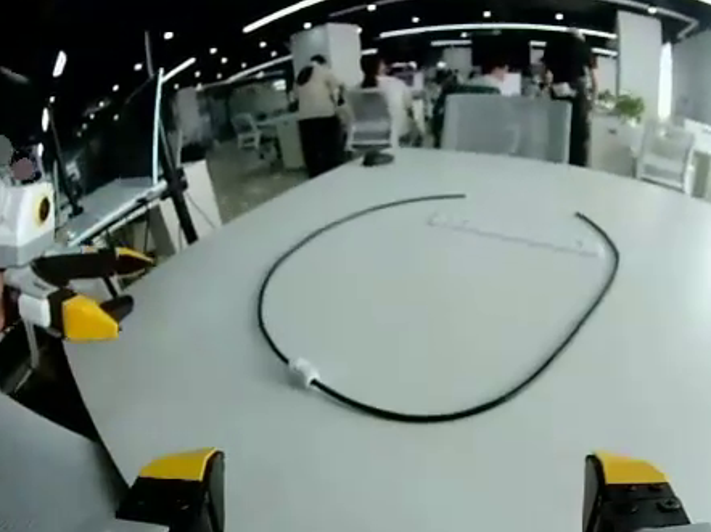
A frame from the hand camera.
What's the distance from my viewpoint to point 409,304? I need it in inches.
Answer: The depth is 15.8 inches.
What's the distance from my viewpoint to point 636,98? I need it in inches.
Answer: The depth is 90.9 inches.
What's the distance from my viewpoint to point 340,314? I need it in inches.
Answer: The depth is 16.0 inches.
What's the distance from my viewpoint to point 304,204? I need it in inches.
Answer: The depth is 30.8 inches.
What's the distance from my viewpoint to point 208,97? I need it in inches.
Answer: The depth is 196.6 inches.
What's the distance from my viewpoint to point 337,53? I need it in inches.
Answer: The depth is 200.8 inches.
